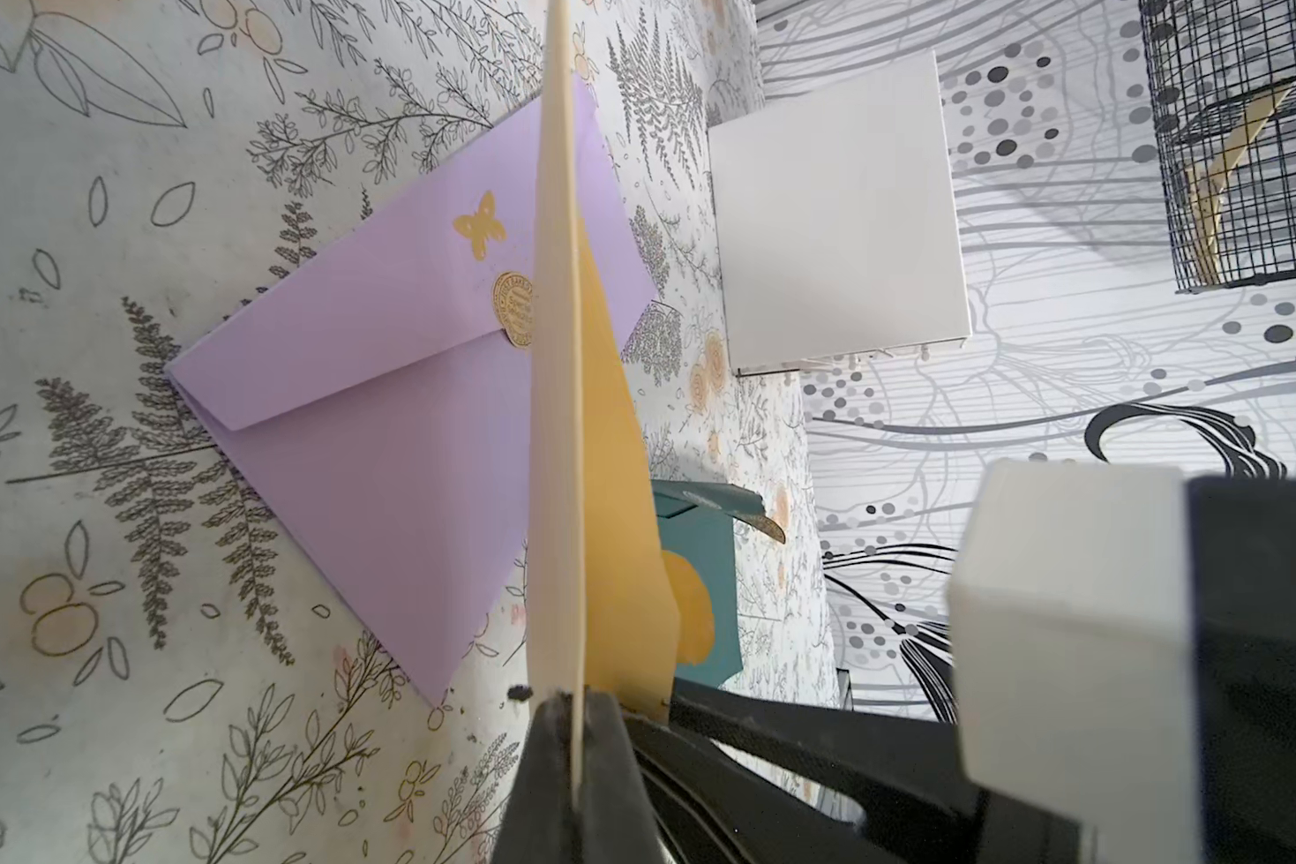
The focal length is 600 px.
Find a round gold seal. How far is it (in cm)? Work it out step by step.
Location: (513, 289)
Edge pixels: (512, 271), (512, 343)
Span in pixels = 343 - 271 = 72 px
Real span ≈ 2.5 cm
Distance = focal length * real span / span in pixels = 600 * 2.5 / 72 = 20.8 cm
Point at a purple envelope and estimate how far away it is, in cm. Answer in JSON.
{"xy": [359, 389], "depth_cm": 15.6}
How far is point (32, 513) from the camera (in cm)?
9.8
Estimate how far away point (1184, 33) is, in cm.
50.7
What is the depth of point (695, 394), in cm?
37.1
